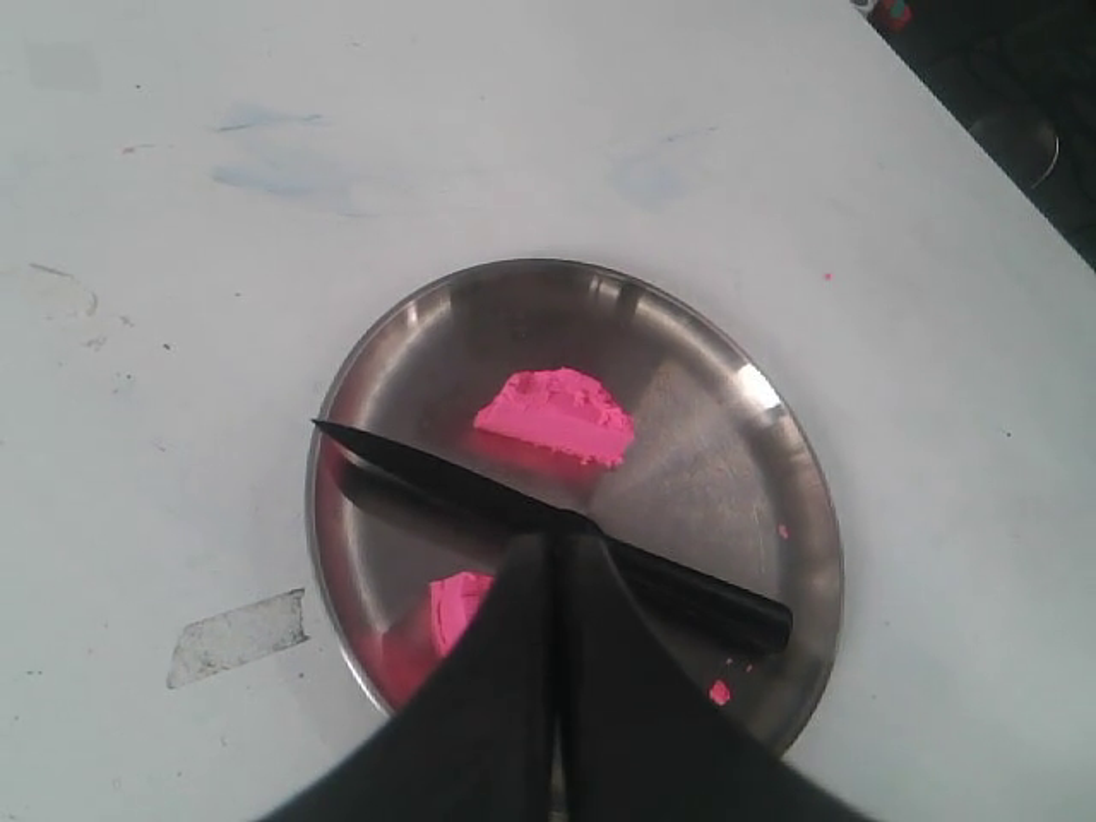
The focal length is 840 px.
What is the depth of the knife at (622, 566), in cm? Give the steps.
Real size ≈ 22.9 cm
Edge pixels: (322, 432), (788, 640)
Size in the image = √((788 - 322)² + (640 - 432)²) = 510 px
Distance = focal length · real size / size in the image = 840 · 22.9 / 510 = 37.7 cm
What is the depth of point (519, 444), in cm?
39.9
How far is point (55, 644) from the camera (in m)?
0.30
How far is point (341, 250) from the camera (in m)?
0.43
